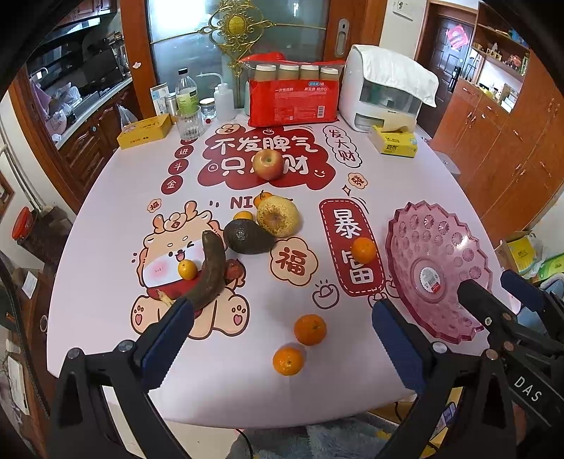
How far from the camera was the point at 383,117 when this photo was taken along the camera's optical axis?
533 mm

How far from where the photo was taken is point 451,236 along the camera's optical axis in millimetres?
356

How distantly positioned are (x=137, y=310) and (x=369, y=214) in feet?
1.563

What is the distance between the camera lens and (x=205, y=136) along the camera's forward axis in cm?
56.1

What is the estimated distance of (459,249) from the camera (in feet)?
1.128

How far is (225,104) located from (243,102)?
0.452 ft

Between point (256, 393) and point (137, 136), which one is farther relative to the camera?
point (137, 136)

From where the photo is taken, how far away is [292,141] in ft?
1.817

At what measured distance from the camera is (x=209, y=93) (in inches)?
23.15

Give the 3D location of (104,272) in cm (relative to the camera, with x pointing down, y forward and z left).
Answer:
(6.6, 32.1, 35.0)

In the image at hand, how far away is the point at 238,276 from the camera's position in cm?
33.6

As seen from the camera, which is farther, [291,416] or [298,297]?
[298,297]

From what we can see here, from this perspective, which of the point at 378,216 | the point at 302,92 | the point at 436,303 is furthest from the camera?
the point at 302,92

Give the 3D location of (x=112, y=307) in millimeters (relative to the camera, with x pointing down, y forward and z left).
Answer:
(122, 289, 301)

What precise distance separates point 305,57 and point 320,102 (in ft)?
0.717

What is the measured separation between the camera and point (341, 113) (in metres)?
0.640

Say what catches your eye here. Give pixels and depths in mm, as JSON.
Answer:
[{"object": "apple", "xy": [269, 164], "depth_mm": 425}, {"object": "bench", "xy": [106, 198], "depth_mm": 425}]

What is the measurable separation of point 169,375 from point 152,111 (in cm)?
81.4
